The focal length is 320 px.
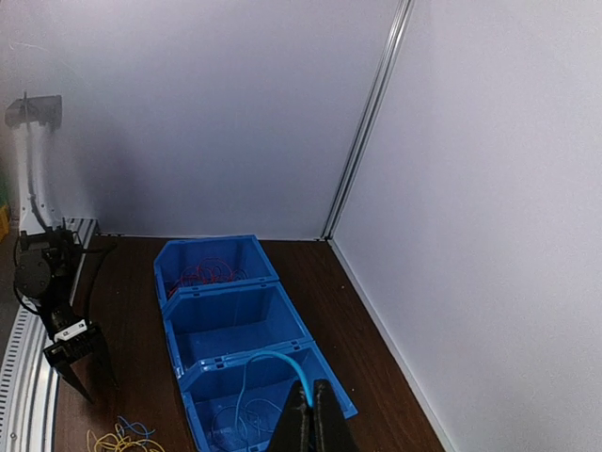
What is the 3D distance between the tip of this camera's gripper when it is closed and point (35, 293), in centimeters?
41.3

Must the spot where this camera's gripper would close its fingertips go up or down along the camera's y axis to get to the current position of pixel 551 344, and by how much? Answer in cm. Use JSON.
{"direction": "down", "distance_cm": 13.4}

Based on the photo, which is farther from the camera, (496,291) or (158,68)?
(158,68)

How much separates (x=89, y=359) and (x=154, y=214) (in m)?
0.463

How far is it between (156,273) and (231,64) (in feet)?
1.645

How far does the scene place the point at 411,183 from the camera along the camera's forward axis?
0.712m

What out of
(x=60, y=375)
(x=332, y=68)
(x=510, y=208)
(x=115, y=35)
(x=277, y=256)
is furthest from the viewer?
(x=277, y=256)

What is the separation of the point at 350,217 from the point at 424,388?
52.8 cm

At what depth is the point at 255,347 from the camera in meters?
0.615

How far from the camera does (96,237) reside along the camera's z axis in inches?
28.54

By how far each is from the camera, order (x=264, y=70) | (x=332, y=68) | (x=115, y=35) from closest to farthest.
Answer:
(x=115, y=35)
(x=264, y=70)
(x=332, y=68)

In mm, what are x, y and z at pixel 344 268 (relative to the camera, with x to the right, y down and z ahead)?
(114, 130, 917)

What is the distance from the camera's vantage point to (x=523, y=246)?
0.444 meters

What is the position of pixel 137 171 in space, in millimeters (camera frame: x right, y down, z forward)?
(-436, -135, 746)

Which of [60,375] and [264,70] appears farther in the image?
[264,70]

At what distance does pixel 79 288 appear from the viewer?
1.915ft

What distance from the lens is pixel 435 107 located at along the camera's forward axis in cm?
63.5

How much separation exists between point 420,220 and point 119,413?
0.711m

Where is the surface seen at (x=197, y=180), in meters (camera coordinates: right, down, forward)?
(-0.291, -0.116, 0.819)

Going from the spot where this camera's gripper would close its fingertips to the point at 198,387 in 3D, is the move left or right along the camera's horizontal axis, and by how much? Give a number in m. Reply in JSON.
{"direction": "left", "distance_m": 0.173}

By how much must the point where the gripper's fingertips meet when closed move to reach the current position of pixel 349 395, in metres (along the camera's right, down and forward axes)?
(0.086, 0.289, 0.479)

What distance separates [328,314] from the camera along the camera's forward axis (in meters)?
0.750

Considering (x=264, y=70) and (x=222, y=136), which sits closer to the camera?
(x=264, y=70)

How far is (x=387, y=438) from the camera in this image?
1.649 ft

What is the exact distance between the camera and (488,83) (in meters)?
0.498

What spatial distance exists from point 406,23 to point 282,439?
901 millimetres

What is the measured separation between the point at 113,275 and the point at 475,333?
30.93 inches
